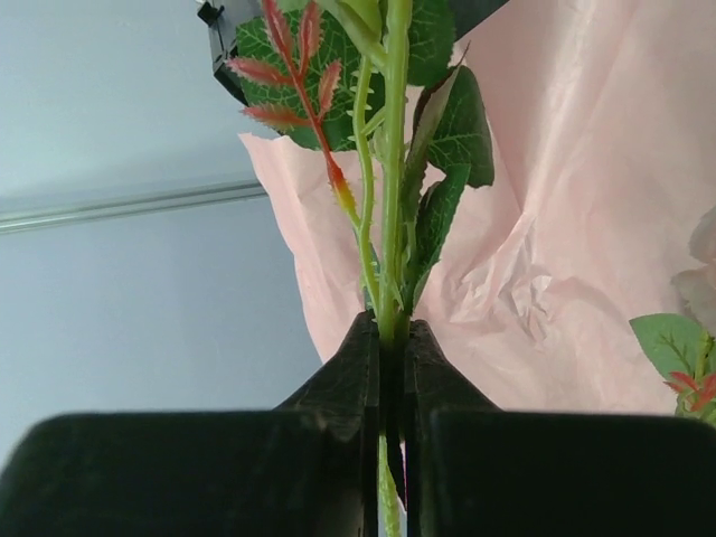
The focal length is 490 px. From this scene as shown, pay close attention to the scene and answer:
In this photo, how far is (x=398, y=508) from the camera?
0.365ft

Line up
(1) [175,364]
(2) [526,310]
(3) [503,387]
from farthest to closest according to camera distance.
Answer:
(1) [175,364]
(3) [503,387]
(2) [526,310]

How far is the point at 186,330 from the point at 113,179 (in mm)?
304

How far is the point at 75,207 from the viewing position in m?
0.955

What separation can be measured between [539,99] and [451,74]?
0.644 feet

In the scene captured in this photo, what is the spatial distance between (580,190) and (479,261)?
0.091 meters

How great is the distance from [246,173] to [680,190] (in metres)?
0.885

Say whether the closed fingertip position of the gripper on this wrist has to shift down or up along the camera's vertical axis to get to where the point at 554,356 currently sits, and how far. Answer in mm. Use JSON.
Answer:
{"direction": "down", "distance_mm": 43}

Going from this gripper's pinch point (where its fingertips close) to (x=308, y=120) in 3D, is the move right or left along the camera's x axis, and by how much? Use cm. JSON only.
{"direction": "left", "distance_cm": 2.3}

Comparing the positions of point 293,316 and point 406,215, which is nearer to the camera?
point 406,215

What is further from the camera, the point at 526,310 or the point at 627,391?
the point at 526,310

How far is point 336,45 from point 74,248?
3.252 feet

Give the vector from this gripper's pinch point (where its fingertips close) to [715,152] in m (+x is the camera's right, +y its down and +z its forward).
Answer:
(0.135, -0.065, 0.035)

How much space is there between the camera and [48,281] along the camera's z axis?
0.919 metres

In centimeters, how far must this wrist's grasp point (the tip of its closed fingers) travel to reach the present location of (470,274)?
21.3

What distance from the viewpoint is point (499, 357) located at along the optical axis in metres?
0.380

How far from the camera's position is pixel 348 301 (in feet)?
1.220

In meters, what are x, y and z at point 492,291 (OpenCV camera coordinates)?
(0.099, 0.017, 0.345)

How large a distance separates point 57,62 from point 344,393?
74.0 cm

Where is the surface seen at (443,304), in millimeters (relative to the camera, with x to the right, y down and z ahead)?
(68, 28, 375)

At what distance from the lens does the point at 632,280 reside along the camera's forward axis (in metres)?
0.241

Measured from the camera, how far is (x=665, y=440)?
0.031 metres

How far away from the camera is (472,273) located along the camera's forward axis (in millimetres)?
348

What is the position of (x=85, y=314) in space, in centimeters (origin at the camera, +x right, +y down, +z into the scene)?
(-48.2, 8.3, 90.9)

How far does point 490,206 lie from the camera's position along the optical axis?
309 millimetres

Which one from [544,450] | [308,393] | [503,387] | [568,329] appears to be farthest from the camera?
[503,387]

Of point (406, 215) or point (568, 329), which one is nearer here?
point (406, 215)
